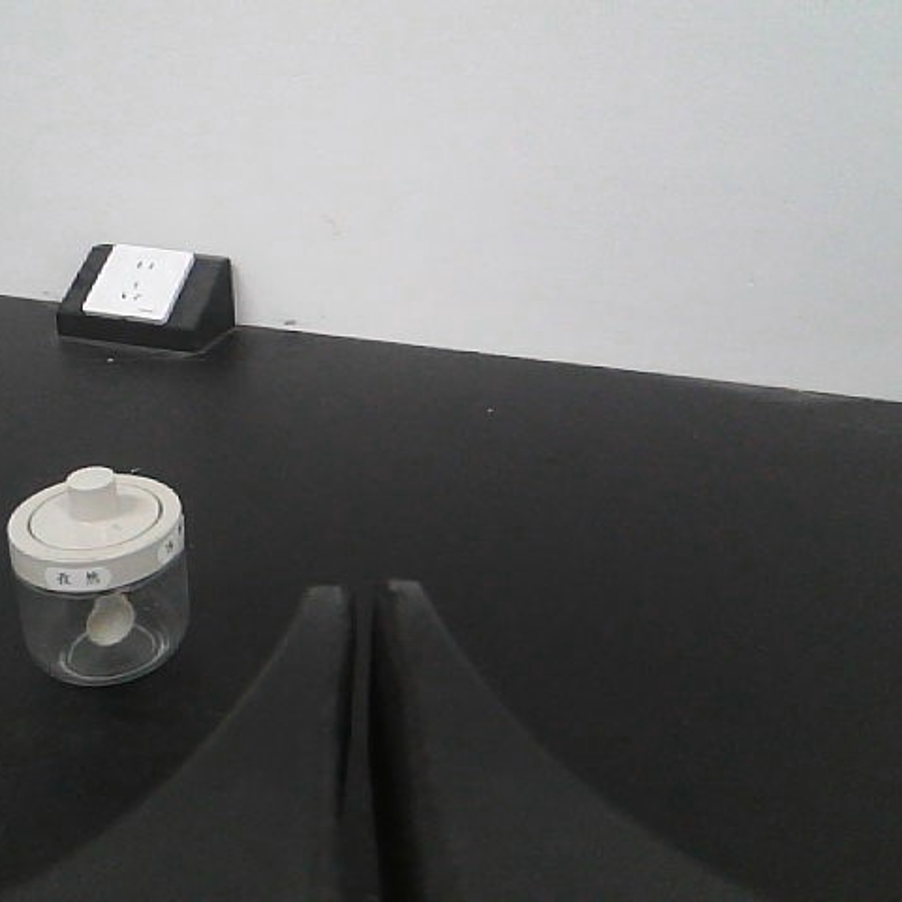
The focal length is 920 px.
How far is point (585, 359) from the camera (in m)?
0.839
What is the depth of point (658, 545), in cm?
57.6
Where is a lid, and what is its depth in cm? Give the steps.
Pixel: (102, 530)
Edge pixels: (10, 539), (182, 518)
Size in pixels = sqrt((182 - 10)^2 + (539 - 518)^2) = 173 px
Physical size ≈ 7.7 cm
Depth = focal length * physical size / size in pixels = 920 * 7.7 / 173 = 40.9 cm
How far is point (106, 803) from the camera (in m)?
0.392
